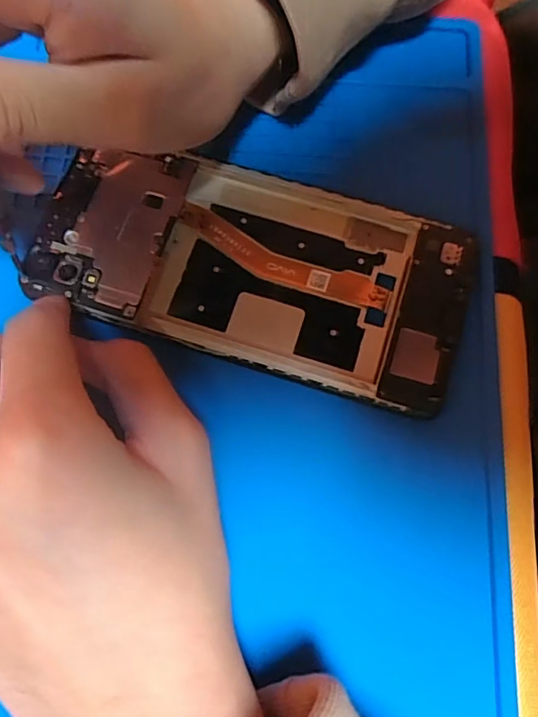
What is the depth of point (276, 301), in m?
0.18
